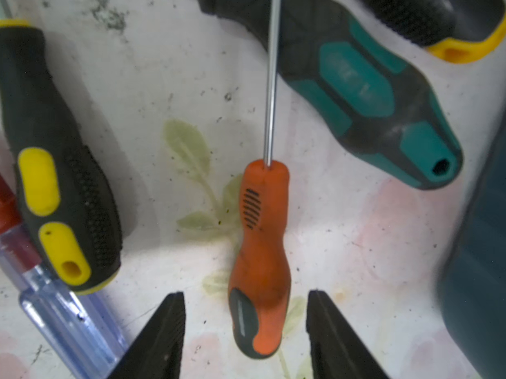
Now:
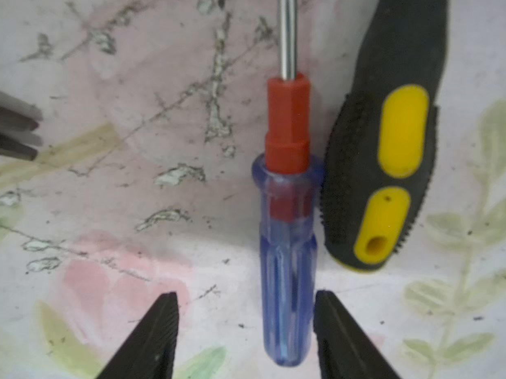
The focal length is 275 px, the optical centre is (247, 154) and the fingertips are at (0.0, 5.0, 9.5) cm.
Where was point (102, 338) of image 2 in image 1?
out of view
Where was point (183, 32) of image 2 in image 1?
out of view
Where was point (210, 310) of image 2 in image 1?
[50, 370]
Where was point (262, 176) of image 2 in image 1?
out of view
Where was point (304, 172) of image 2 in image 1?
[12, 228]
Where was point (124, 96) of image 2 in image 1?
out of view
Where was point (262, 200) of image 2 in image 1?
out of view
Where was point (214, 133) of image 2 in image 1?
out of view
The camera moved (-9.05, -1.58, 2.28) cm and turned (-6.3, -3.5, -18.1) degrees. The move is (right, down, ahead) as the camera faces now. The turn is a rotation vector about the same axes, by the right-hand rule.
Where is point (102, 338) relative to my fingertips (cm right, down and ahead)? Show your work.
Match in image 1: out of view, so can't triangulate
Depth ≈ 13.1 cm
Right of the camera ≈ -6.9 cm
Down from the camera ≈ 8.3 cm
From the fingertips = (right, down, depth) - fingertips = (-6.9, 8.3, 13.1) - (0.0, 5.0, 9.5) = (-6.9, 3.3, 3.6) cm
Between the fingers? no
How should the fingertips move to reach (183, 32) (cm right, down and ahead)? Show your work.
Match in image 1: out of view, so can't triangulate
Depth ≈ 7.7 cm
Right of the camera ≈ -1.8 cm
Down from the camera ≈ -3.2 cm
From the fingertips = (right, down, depth) - fingertips = (-1.8, -3.2, 7.7) - (0.0, 5.0, 9.5) = (-1.8, -8.2, -1.8) cm
Between the fingers? no
